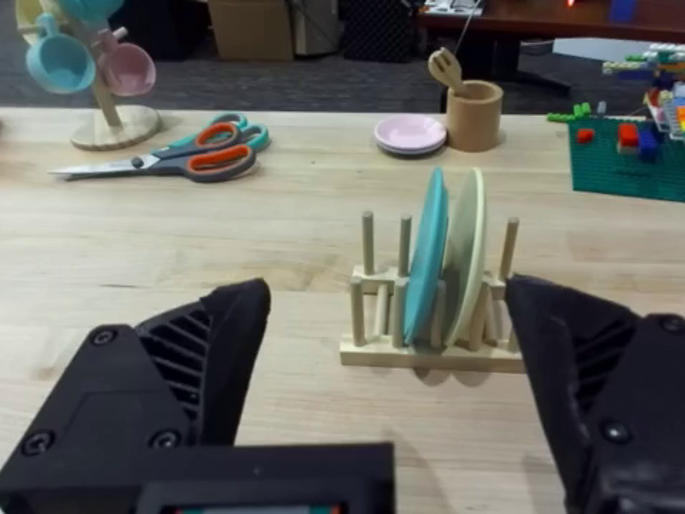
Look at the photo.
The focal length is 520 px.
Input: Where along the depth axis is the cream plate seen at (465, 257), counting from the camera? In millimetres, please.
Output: 291 millimetres.
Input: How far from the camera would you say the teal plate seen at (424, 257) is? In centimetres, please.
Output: 29.4 centimetres.
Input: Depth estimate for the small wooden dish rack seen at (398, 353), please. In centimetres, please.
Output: 33.8 centimetres.
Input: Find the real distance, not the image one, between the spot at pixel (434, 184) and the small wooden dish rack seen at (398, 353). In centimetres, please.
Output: 11.3 centimetres.
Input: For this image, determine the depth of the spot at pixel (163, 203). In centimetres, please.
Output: 51.4 centimetres.
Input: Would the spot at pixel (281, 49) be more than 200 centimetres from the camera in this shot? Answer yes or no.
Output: Yes.
